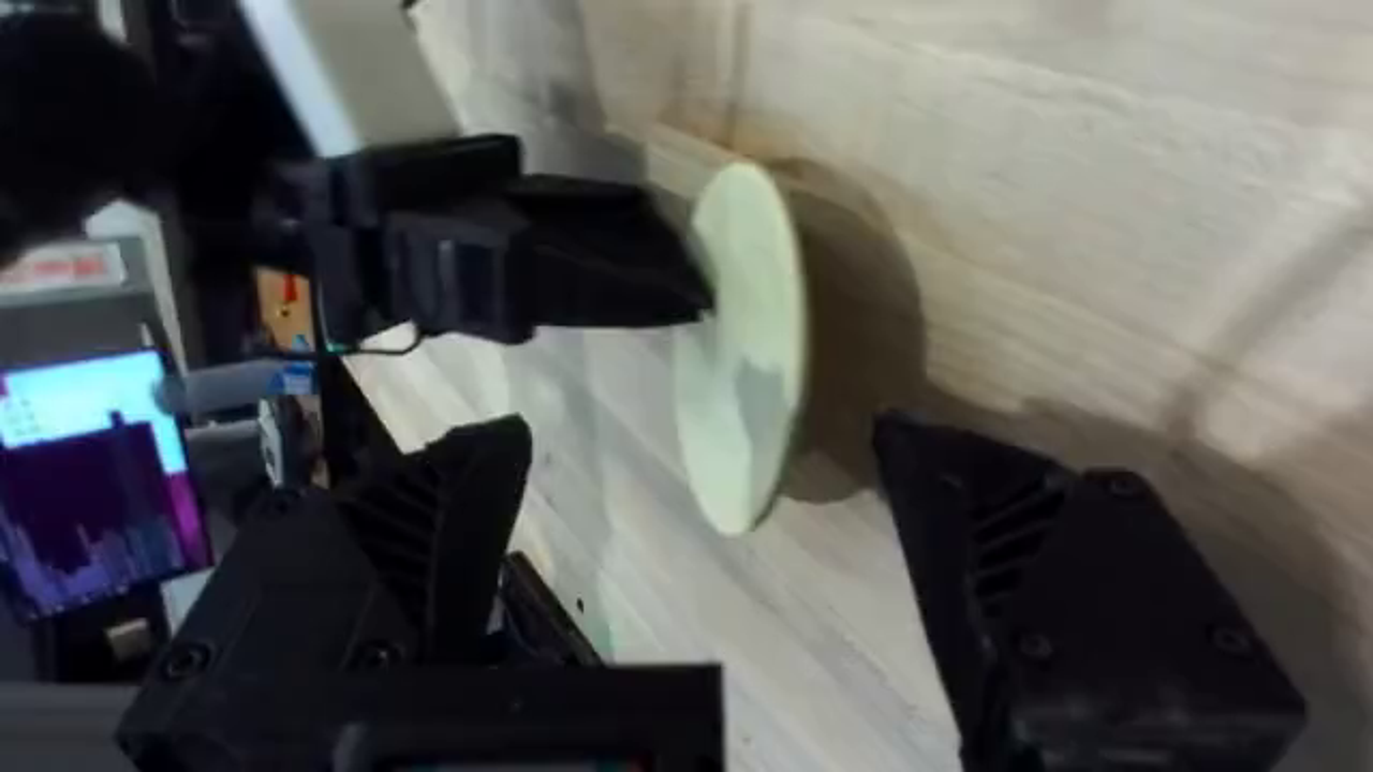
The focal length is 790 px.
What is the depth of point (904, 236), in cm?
21.4
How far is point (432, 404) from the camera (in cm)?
59.5
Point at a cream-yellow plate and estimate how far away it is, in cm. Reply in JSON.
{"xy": [741, 354], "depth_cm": 24.4}
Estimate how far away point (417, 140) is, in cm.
29.5
